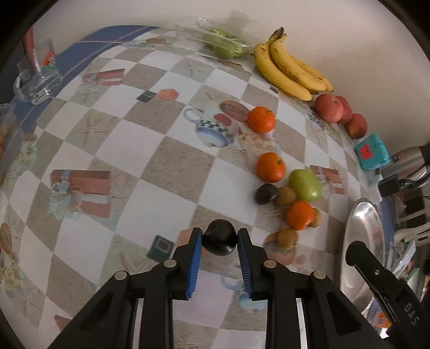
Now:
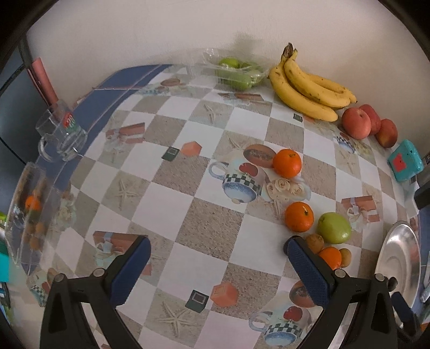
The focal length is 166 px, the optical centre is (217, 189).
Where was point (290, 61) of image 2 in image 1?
[278, 41]
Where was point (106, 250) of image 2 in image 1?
[62, 190]
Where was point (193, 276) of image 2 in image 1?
[157, 219]
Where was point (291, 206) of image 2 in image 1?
[264, 155]
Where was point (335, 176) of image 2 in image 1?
[304, 144]
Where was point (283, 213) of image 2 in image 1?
[254, 162]
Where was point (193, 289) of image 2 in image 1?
[157, 234]
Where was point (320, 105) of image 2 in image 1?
[297, 83]
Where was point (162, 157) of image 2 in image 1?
[138, 98]
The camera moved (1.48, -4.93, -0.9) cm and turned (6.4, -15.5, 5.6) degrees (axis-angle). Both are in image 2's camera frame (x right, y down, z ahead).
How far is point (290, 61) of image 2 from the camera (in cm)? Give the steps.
Match in image 1: (278, 41)
Lens distortion: too large to triangulate
Depth ≈ 24.0 cm
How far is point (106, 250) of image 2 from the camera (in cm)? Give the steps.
Match in image 1: (62, 190)
Lens distortion: too large to triangulate
Depth ≈ 17.5 cm
